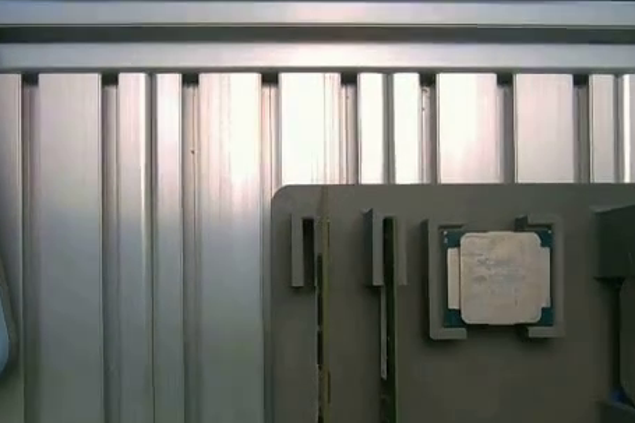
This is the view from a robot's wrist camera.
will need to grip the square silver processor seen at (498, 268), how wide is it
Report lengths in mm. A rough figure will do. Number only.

48

